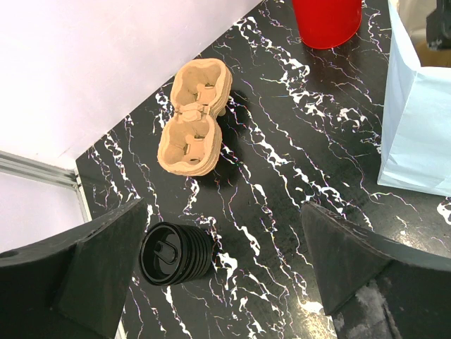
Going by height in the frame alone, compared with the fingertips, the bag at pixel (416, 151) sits higher.
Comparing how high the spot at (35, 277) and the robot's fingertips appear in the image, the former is lower.
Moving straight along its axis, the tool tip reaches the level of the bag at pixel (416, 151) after 4 inches.
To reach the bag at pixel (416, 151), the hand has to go right.
